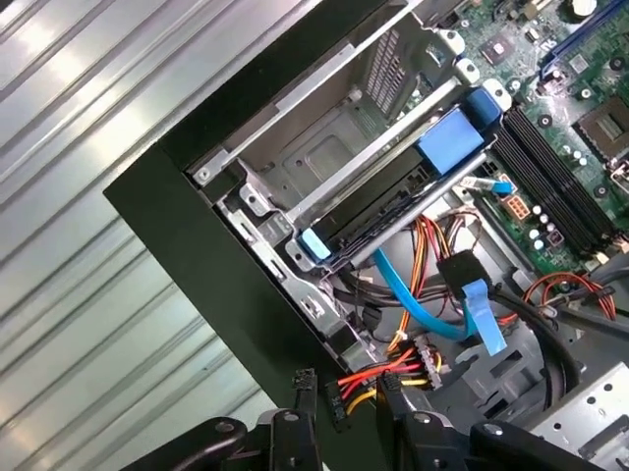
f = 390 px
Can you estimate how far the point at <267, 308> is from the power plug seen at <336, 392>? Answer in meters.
0.047 meters or so.
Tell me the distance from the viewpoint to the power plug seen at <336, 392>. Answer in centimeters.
Looks like 16.4 centimeters.
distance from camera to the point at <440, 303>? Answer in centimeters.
Depth: 34.4 centimeters.
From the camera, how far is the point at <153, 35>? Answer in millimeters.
354 millimeters.
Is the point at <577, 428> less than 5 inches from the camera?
no
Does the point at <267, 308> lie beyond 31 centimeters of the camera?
no
